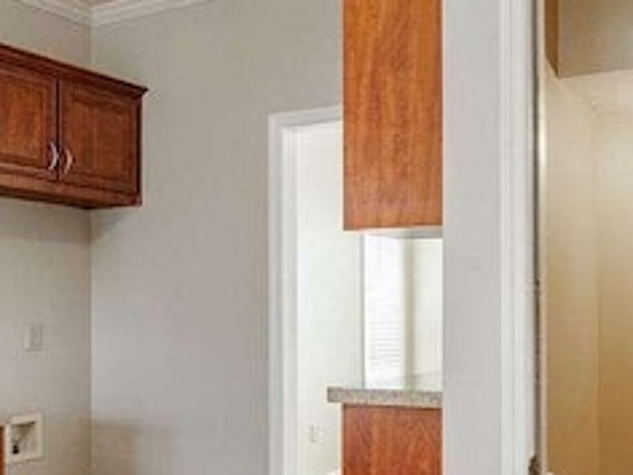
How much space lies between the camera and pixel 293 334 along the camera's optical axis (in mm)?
3910

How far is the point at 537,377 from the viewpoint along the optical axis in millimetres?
1998

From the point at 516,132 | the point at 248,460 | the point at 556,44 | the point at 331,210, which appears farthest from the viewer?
the point at 331,210

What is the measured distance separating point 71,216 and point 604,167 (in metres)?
2.36

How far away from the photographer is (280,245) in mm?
3898

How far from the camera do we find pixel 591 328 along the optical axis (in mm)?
3351

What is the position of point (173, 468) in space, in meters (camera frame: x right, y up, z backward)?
(-0.64, -1.04, -4.11)

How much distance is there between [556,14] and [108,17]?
2372mm

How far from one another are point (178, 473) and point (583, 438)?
183 cm

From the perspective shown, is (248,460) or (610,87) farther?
(248,460)

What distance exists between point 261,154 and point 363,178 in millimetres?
1659

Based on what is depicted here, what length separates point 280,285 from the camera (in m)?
3.89

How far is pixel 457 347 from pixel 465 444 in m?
0.21

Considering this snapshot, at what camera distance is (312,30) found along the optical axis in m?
3.89

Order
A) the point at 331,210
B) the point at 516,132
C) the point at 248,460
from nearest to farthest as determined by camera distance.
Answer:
the point at 516,132 < the point at 248,460 < the point at 331,210

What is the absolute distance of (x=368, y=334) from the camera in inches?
260

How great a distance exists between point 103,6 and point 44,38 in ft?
1.10

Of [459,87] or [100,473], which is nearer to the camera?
[459,87]

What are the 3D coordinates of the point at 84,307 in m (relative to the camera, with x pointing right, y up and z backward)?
(-1.08, -0.33, -4.35)

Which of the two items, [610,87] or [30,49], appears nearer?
[610,87]

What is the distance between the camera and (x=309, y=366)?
6129 mm

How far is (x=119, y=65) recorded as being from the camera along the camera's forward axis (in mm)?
4412

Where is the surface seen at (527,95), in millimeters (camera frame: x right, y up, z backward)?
(448, 298, -1995)
